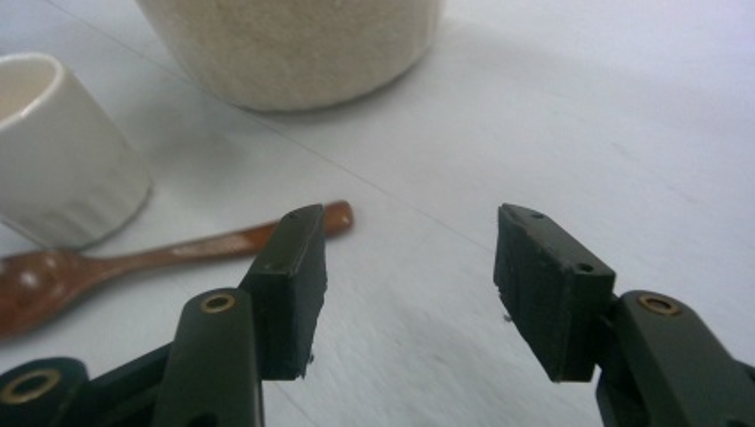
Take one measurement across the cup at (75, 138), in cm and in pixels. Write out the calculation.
Physical size ≈ 7.6 cm
Edges: (75, 79), (75, 248)
Size in pixels = 248 - 79 = 169 px
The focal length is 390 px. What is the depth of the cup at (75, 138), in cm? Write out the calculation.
Depth = focal length × physical size / size in pixels = 390 × 7.6 / 169 = 17.5 cm
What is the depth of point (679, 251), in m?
0.152
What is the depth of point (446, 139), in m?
0.203
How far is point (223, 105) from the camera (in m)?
0.246
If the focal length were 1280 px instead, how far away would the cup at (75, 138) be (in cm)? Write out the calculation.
Depth = focal length × physical size / size in pixels = 1280 × 7.6 / 169 = 57.6 cm
